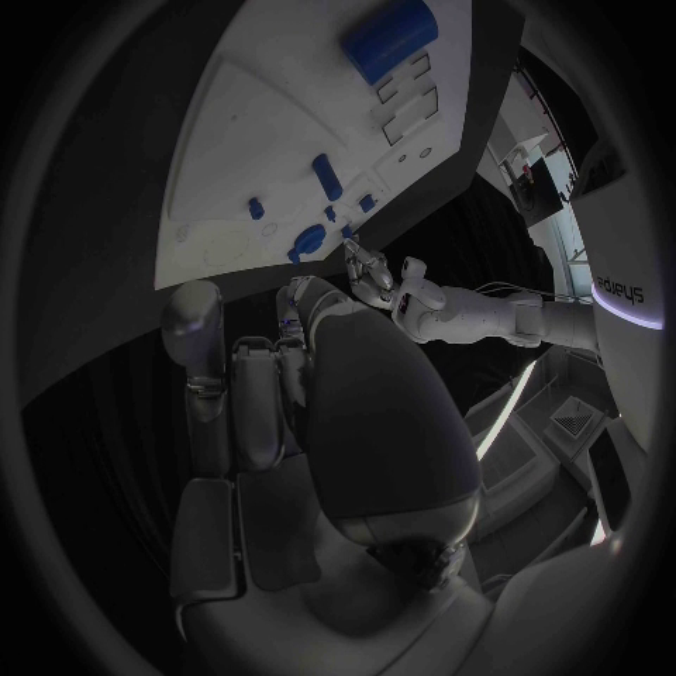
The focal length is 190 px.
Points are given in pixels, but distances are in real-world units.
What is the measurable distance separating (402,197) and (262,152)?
14.81 inches

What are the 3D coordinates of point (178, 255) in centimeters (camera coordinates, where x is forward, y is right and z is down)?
(15.5, -16.4, -6.9)

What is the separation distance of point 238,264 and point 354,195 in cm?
19.6

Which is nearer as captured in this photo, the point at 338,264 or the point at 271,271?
the point at 271,271

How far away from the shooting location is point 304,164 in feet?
0.488

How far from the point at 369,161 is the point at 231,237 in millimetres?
190

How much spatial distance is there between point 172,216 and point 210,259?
105 mm

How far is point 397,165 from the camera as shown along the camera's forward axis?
0.767ft

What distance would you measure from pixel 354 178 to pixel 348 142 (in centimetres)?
6.5

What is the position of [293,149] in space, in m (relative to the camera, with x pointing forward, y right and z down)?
(0.127, -0.033, -0.124)

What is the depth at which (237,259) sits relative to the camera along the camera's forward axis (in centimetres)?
24.4

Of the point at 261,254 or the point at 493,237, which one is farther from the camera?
the point at 493,237

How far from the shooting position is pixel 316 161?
15.0 cm

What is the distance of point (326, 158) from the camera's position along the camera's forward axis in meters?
0.151

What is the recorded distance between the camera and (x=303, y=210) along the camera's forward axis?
23.3cm

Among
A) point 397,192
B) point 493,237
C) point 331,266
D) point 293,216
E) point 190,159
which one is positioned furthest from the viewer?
point 493,237

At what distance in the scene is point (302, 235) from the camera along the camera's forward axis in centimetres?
29.4

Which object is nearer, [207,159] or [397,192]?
[207,159]

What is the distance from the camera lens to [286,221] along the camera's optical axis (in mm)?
234

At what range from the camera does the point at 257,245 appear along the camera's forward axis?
0.806 ft

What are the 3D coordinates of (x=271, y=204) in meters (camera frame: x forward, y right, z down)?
(0.173, -0.064, -0.110)

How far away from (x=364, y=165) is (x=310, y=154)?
0.103m

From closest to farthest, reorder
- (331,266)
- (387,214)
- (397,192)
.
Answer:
(397,192)
(387,214)
(331,266)
